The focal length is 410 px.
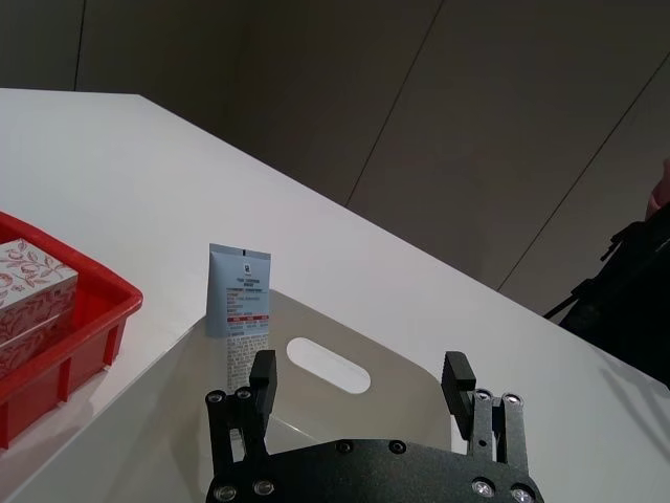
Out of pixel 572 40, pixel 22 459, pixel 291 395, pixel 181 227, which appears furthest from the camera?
pixel 572 40

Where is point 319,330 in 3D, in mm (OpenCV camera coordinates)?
(-15, 69, 371)

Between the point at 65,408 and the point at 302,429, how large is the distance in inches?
7.86

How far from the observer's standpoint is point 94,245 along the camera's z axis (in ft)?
1.676

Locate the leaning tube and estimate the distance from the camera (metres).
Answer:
(240, 299), 0.316 metres

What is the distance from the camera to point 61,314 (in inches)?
13.20

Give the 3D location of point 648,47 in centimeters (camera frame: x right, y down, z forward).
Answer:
(204.6, -135.4, 268.0)

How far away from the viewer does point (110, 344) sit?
34.5 cm

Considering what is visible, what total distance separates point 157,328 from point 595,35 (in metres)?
3.382

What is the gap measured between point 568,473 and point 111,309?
597mm

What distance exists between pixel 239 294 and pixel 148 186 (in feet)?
1.476

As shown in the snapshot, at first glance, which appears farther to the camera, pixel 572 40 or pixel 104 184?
pixel 572 40

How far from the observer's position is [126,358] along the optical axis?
38.7cm

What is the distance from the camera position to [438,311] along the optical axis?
0.741 m

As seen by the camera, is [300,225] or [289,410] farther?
[300,225]

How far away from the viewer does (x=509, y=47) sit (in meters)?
2.937

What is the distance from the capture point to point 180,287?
519 millimetres

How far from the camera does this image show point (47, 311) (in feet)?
1.049
